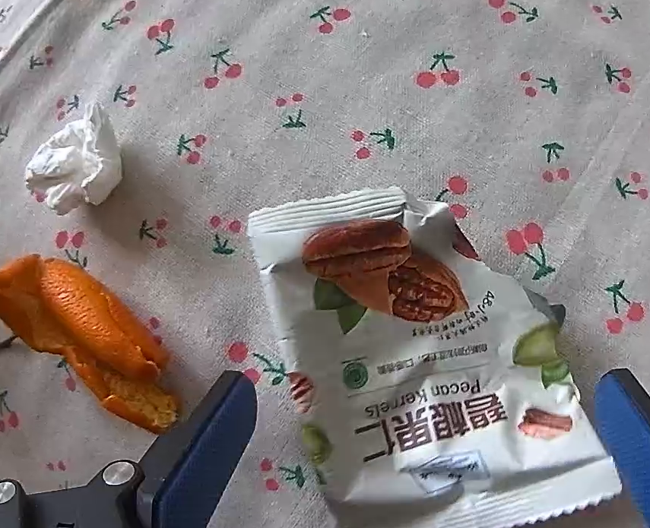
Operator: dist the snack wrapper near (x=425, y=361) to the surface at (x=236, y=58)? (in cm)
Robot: 11.9
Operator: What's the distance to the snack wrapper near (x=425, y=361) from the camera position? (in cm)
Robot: 12.3
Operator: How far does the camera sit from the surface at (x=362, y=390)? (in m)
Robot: 0.117
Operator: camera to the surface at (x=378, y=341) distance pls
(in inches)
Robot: 4.8
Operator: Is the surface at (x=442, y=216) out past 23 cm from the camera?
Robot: No.
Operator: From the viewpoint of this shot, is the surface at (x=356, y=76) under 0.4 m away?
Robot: Yes.
